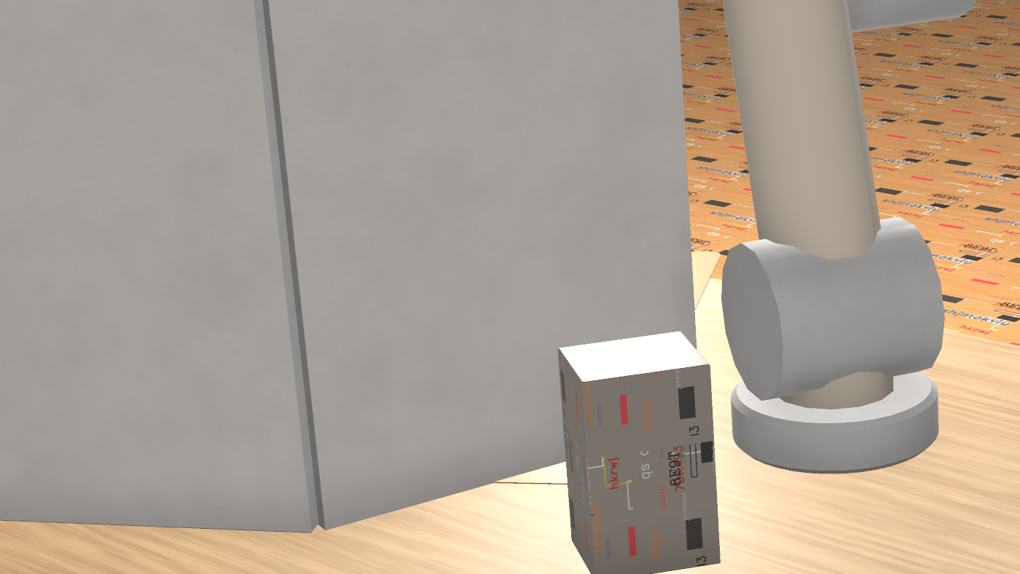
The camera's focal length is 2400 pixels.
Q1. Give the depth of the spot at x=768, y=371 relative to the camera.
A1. 1.54 m

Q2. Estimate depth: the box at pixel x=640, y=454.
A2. 1.39 m

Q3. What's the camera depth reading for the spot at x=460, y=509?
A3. 1.53 m

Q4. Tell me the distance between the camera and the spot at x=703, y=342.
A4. 1.80 m

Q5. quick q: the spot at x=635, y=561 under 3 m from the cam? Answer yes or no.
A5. Yes

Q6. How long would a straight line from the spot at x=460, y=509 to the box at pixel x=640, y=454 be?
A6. 0.18 m

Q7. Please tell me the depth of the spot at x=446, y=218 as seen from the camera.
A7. 1.50 m

